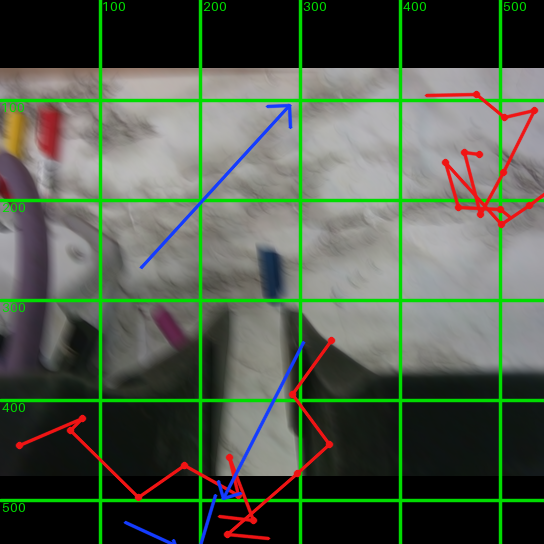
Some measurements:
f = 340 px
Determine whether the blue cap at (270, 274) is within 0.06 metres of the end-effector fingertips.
No
